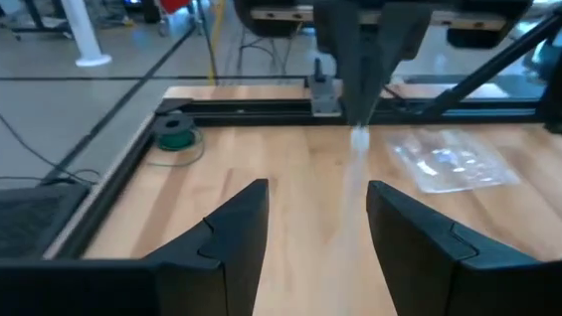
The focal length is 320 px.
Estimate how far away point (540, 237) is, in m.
0.381
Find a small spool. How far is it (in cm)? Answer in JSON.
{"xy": [175, 133], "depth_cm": 52.8}
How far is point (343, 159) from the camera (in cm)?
51.7
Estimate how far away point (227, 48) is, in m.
3.317
